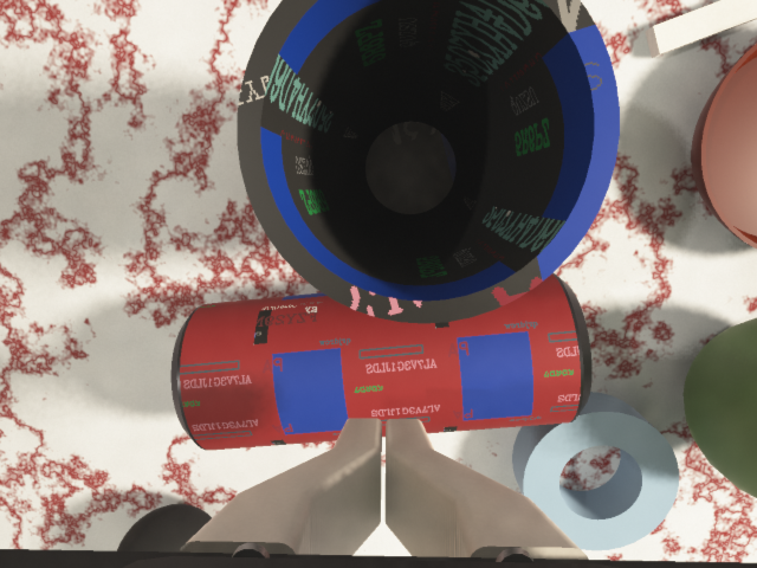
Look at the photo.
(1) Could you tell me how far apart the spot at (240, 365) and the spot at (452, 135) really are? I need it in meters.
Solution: 0.110
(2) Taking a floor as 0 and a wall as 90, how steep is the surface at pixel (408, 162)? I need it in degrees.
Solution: 0
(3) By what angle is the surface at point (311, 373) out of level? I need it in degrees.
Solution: 15
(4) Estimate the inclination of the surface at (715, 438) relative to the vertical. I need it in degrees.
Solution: 13
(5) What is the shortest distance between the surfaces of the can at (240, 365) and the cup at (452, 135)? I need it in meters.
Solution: 0.012
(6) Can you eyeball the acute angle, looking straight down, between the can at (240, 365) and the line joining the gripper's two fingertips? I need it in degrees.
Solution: 6
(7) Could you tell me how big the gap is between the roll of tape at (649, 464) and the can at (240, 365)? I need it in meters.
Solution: 0.009
